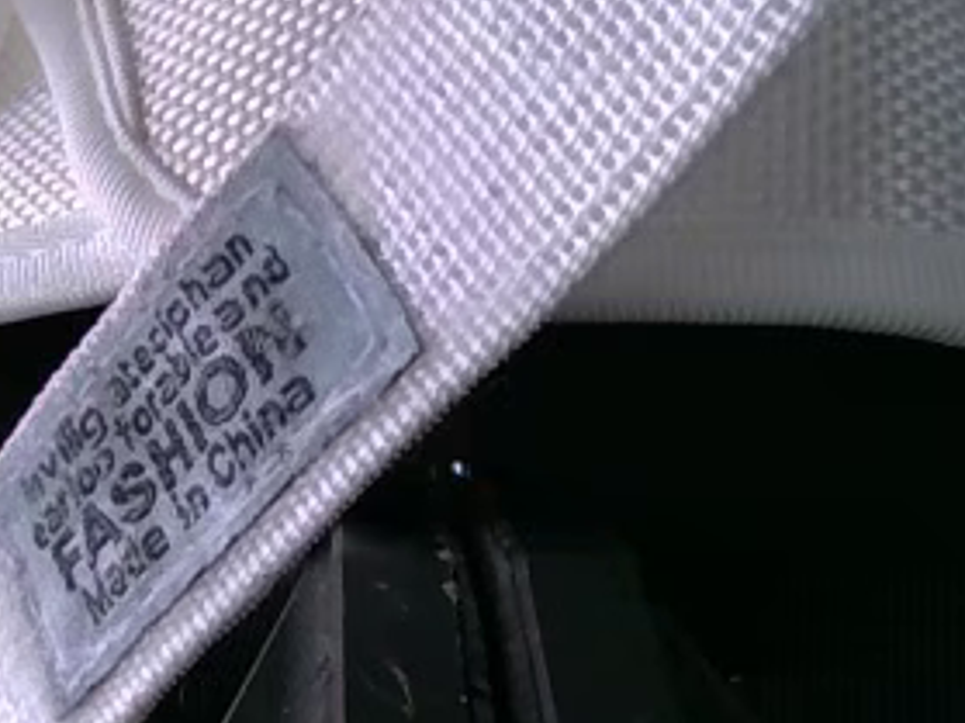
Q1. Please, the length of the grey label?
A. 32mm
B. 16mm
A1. A.

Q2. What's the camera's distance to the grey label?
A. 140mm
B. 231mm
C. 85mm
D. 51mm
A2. C.

